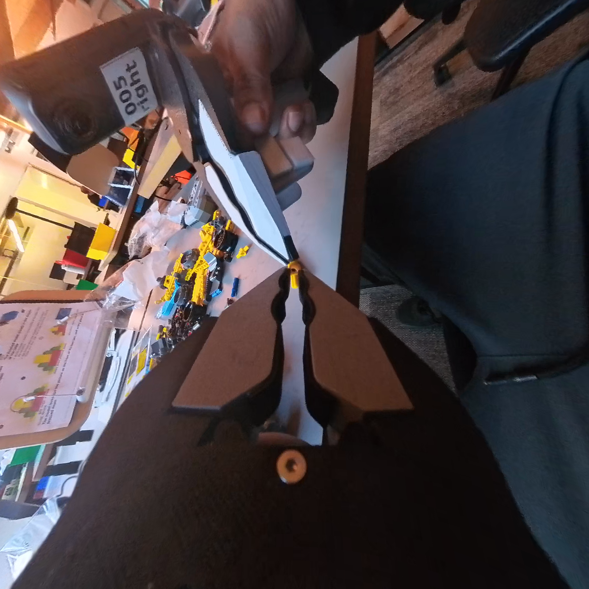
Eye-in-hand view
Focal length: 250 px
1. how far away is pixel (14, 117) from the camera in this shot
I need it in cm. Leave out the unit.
439.8
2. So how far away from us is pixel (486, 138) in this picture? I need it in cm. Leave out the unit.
21.6
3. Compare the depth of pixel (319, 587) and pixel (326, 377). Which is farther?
pixel (326, 377)
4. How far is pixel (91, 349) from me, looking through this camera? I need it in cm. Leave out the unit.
53.5
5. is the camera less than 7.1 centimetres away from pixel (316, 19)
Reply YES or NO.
NO.
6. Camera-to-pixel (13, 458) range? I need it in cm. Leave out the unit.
148.2
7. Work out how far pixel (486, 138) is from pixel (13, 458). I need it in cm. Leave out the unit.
250.6
